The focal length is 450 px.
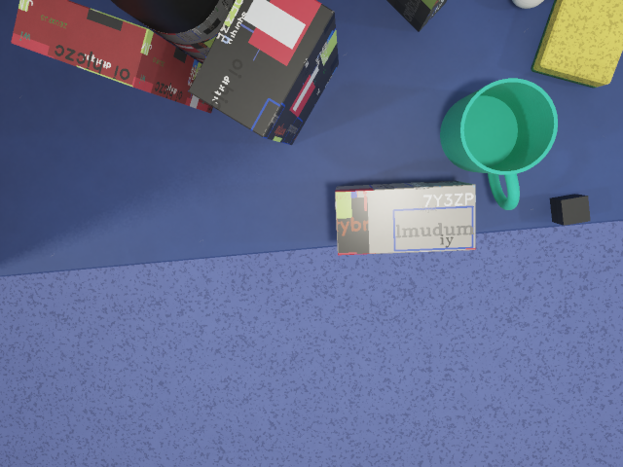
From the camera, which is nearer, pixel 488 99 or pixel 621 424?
pixel 488 99

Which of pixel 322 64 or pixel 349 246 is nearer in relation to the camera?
pixel 322 64

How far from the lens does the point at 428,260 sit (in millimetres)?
1414

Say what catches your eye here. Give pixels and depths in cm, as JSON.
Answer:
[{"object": "mug", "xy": [500, 133], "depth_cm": 45.6}, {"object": "box", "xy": [270, 65], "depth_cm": 30.4}, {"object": "cube", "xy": [569, 209], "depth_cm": 44.2}]

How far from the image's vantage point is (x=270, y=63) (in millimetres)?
304

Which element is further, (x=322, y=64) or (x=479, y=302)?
(x=479, y=302)

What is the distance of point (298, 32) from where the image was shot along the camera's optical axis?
0.983 ft

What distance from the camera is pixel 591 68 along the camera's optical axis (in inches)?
16.50

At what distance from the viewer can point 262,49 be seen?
0.995 feet

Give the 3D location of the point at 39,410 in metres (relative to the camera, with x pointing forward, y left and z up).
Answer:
(1.612, 0.984, -0.639)

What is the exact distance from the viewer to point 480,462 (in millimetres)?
1512

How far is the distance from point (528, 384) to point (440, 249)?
1296 millimetres

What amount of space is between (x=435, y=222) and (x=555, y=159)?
0.165 meters

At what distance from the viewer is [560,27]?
41.6 centimetres

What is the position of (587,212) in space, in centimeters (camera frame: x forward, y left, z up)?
(44.1, -27.3, 2.1)

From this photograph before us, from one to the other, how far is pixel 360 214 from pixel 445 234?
78 millimetres

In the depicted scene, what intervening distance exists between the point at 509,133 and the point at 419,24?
0.466ft

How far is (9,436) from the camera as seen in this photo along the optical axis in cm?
164.0
